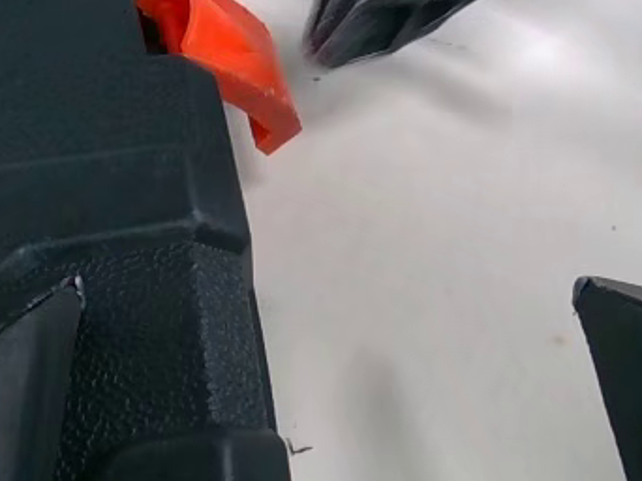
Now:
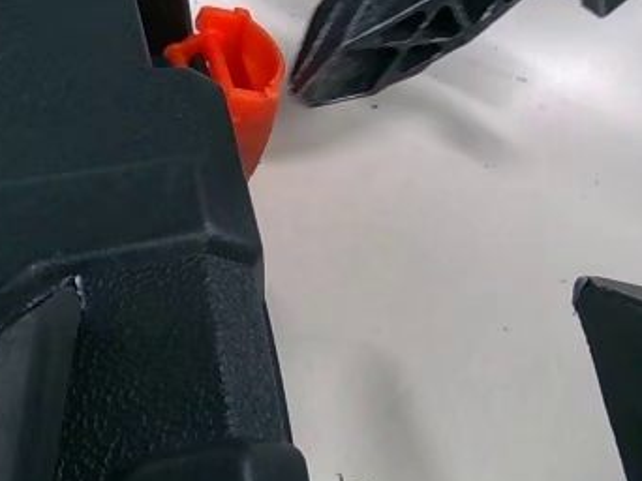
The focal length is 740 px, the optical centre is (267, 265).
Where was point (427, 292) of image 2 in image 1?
[426, 267]
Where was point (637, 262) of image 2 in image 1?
[634, 230]
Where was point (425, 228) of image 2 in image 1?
[422, 203]
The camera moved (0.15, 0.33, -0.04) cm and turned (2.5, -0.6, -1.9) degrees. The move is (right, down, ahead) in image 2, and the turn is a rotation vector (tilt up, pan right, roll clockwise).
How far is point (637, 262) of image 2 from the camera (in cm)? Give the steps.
Match in image 1: (634, 230)
Lens distortion: small
Without the rotation = (634, 230) rotated by (-2.5, 0.6, 1.9) degrees = (644, 275)
Disparity in y = 275 - 262 = 13 px
Pixels from centre = 275 - 265 = 10 px
Depth = (focal length * move down - pixels from centre * move ahead) / disparity = (740 * 0.33 - 10 * (-0.04)) / 13 = (244.2 - (-0.4)) / 13 = 244.6 / 13 = 18.8 cm
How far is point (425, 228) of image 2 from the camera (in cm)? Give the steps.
Match in image 1: (422, 203)
Lens distortion: small
Without the rotation = (422, 203) rotated by (-2.5, 0.6, 1.9) degrees = (431, 241)
Disparity in y = 241 - 228 = 13 px
Pixels from centre = 241 - 265 = -24 px
Depth = (focal length * move down - pixels from centre * move ahead) / disparity = (740 * 0.33 - (-24) * (-0.04)) / 13 = (244.2 - 0.96) / 13 = 243.24 / 13 = 18.7 cm
